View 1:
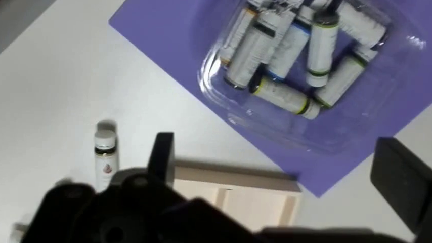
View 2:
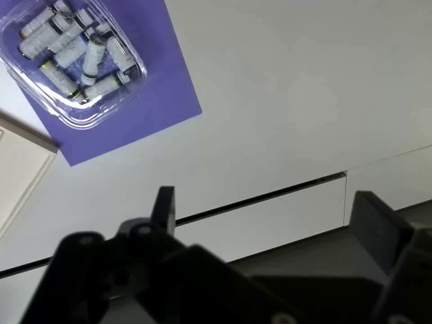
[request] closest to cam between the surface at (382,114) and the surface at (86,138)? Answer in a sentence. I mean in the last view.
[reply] Comparing the surface at (382,114) with the surface at (86,138), the nearer to the camera is the surface at (86,138).
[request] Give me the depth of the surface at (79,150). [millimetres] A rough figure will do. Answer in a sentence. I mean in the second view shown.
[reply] The surface at (79,150) has a depth from the camera of 586 mm.
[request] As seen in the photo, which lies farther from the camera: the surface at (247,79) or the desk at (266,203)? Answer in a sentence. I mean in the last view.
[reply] From the camera's viewpoint, the farther of the surface at (247,79) and the desk at (266,203) is the desk at (266,203).
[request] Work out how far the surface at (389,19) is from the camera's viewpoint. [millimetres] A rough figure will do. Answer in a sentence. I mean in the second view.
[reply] From the lens, the surface at (389,19) is about 638 mm away.
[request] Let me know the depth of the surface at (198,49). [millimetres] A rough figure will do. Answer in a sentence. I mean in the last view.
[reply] Seen from the camera, the surface at (198,49) lies at a depth of 562 mm.
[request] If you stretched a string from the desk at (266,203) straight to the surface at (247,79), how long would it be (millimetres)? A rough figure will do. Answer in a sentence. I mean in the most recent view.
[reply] The desk at (266,203) and the surface at (247,79) sit about 300 mm from each other.
